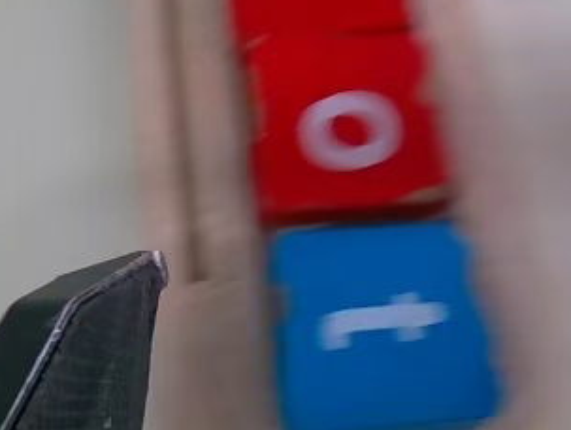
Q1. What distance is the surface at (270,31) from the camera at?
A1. 13.0 centimetres

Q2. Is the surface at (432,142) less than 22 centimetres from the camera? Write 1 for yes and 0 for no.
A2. 1

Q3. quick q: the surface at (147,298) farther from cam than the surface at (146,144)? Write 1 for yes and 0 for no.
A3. 0

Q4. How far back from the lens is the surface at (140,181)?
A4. 12.7 centimetres

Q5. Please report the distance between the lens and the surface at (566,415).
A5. 10.8 centimetres

